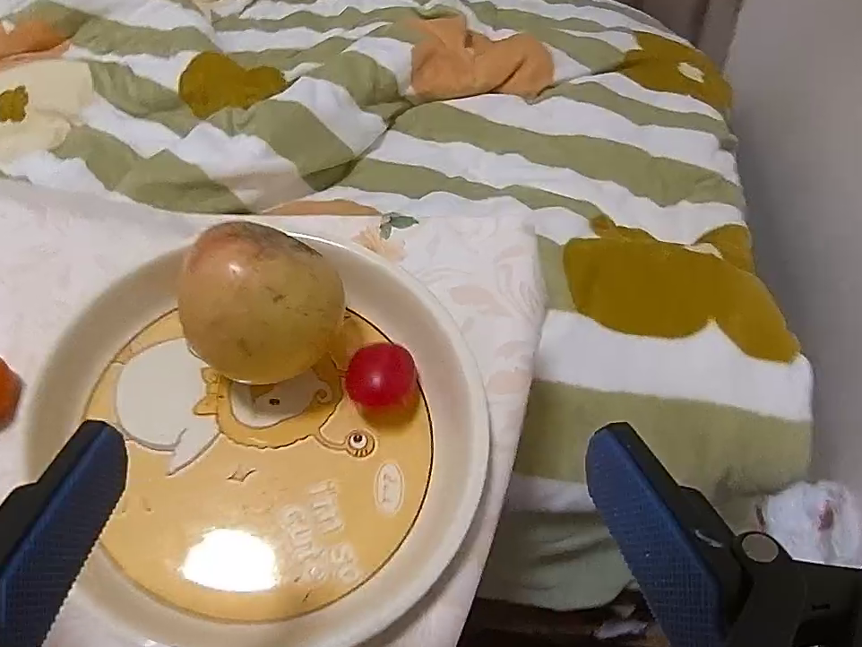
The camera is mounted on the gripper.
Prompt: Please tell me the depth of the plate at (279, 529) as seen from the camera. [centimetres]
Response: 20.6 centimetres

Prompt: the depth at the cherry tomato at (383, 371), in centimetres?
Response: 22.3 centimetres

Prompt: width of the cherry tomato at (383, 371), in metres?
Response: 0.030 metres

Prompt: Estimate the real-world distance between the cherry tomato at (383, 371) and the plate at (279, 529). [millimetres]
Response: 78 millimetres

